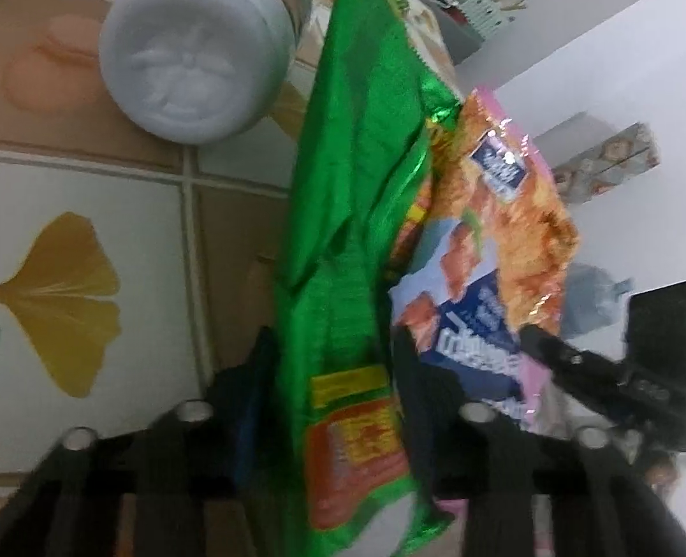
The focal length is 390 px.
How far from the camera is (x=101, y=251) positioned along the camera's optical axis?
11.4 cm

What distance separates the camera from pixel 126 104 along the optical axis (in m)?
0.120

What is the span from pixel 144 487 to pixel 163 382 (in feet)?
0.208

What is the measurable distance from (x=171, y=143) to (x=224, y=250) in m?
0.052

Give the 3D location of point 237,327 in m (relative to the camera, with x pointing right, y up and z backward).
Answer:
(-0.039, -0.019, -0.143)

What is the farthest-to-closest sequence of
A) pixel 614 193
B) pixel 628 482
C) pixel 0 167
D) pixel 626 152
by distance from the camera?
pixel 614 193 → pixel 626 152 → pixel 0 167 → pixel 628 482

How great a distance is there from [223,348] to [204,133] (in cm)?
7.9

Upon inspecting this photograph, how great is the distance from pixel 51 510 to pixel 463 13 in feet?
4.858

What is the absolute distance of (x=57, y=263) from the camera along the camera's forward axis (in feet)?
0.336

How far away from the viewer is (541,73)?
4.027 feet

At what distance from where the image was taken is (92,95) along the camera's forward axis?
0.410ft

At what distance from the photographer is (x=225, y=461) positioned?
0.072 m

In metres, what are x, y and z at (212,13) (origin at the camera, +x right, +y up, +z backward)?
(-0.039, 0.080, -0.095)

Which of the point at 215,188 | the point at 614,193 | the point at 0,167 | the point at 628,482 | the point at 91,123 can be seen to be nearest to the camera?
the point at 628,482

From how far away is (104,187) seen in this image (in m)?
0.121

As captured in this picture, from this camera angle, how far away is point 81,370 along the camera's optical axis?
9.9 centimetres

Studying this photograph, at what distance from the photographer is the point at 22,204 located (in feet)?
0.318

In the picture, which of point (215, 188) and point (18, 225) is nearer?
point (18, 225)

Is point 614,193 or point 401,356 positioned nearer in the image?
point 401,356

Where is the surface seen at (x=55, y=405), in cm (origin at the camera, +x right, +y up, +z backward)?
(-8.4, -4.0, -8.9)

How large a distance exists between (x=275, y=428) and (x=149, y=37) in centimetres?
12.9

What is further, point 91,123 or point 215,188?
point 215,188
